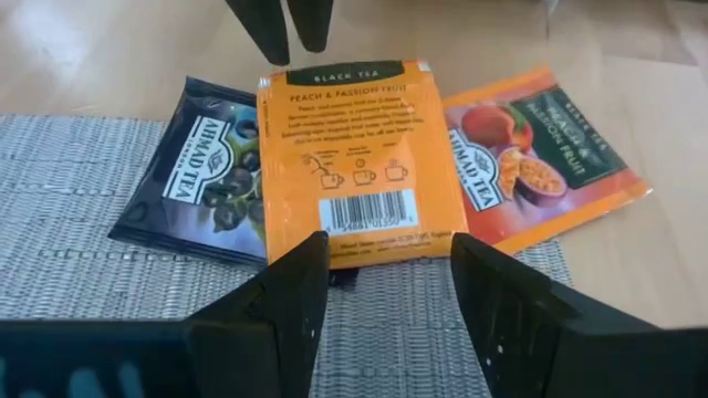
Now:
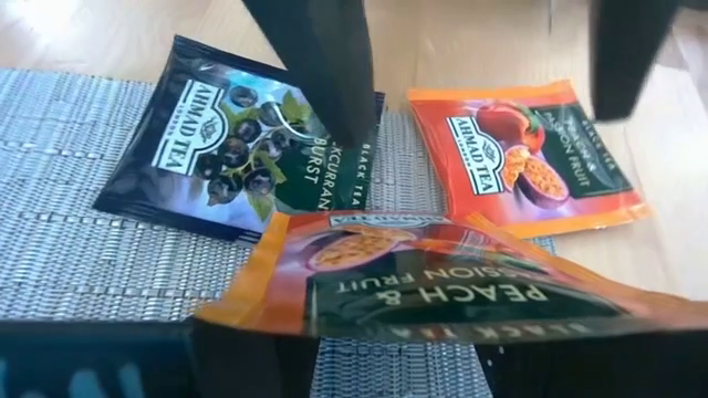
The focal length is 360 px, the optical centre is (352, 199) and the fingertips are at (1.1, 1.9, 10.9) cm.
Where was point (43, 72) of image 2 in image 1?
[60, 116]
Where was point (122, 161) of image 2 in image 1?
[134, 196]
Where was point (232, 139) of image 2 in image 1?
[238, 169]
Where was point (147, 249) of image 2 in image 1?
[157, 279]
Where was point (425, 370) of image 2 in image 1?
[432, 390]
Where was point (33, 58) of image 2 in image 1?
[51, 103]
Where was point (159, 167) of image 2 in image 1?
[169, 197]
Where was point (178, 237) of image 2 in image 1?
[186, 266]
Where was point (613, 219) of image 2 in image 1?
[615, 202]
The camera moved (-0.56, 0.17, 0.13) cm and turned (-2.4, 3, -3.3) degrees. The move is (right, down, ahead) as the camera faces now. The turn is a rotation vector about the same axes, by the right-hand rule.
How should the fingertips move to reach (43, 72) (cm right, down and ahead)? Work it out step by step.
Same point in image 1: (60, 116)
Lens distortion: small
Corrected for the turn = (60, 116) rotated by (2.4, -3, 3.3) degrees = (30, 77)
Parallax in x = 30 - 43 = -13 px
Pixels from centre = 30 - 352 = -322 px
Depth = (focal length × move right - pixels from centre × move ahead) / parallax = (360 × (-0.56) - (-322) × 0.13) / (-13) = (-201.6 - (-41.86)) / (-13) = -159.74 / (-13) = 12.3 cm
Right of the camera ≈ -10.7 cm
Down from the camera ≈ -4.4 cm
Offset = (right, down, depth) - fingertips = (-10.7, -4.4, 12.3) - (1.1, 1.9, 10.9) = (-11.8, -6.3, 1.4) cm
Between the fingers? no
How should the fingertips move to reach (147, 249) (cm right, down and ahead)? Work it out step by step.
Same point in image 1: (157, 279)
Lens distortion: small
Corrected for the turn = (157, 279) rotated by (2.4, -3, 3.3) degrees = (130, 253)
Parallax in x = 130 - 147 = -17 px
Pixels from centre = 130 - 352 = -222 px
Depth = (focal length × move right - pixels from centre × move ahead) / parallax = (360 × (-0.56) - (-222) × 0.13) / (-17) = (-201.6 - (-28.86)) / (-17) = -172.74 / (-17) = 10.2 cm
Right of the camera = (x - centre x) × depth / focal length = (147 - 352) × 10.2 / 360 = -5.8 cm
Down from the camera = (y - centre y) × depth / focal length = (249 - 199) × 10.2 / 360 = 1.4 cm
Offset = (right, down, depth) - fingertips = (-5.8, 1.4, 10.2) - (1.1, 1.9, 10.9) = (-6.9, -0.5, -0.7) cm
Between the fingers? no
